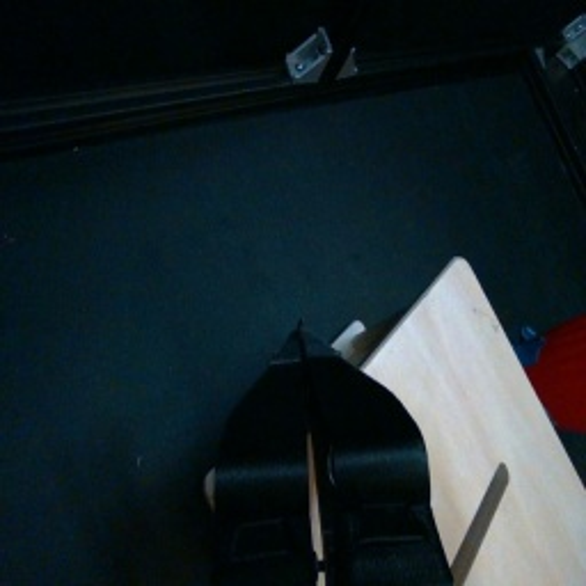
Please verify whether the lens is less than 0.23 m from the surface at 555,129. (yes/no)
No.
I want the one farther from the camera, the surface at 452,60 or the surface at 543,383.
The surface at 452,60.
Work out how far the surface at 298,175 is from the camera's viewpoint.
0.292 m.
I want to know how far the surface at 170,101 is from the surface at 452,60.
0.332 m.
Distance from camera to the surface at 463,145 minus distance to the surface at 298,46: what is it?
0.125 m.
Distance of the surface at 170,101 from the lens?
0.241 m.
